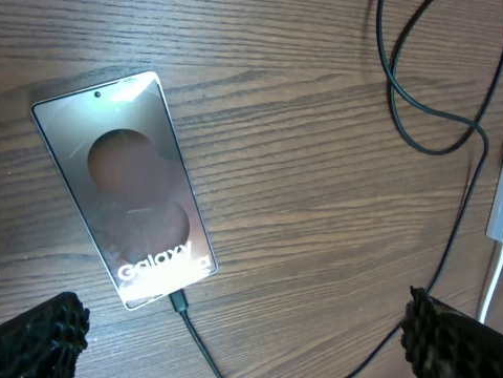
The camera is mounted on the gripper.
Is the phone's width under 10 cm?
yep
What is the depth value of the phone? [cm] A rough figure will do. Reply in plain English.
From the viewpoint of this photo, the phone is 22 cm away.
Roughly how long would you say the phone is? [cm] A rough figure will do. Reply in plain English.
The overall length of the phone works out to 16 cm.
